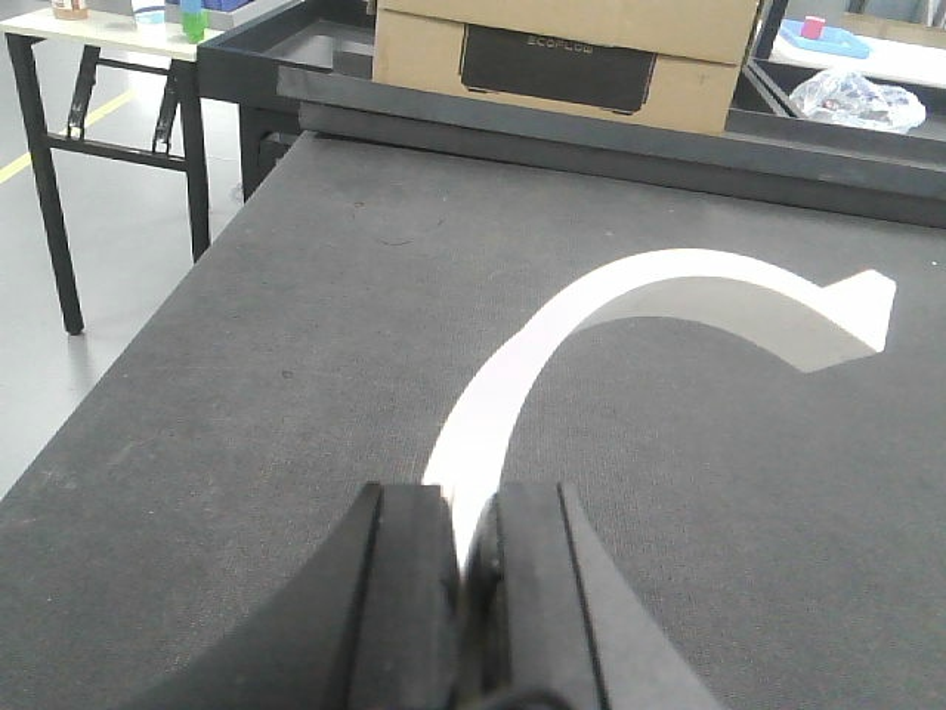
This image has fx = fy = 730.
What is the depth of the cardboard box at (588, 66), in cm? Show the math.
Physical size ≈ 46.1 cm
Opposite edges: (374, 66), (739, 66)
Apparent size = 739 − 374 = 365 px
Depth = focal length × physical size ÷ apparent size = 730 × 46.1 ÷ 365 = 92.2 cm
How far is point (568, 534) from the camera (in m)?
0.091
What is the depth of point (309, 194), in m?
0.850
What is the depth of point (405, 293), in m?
0.692
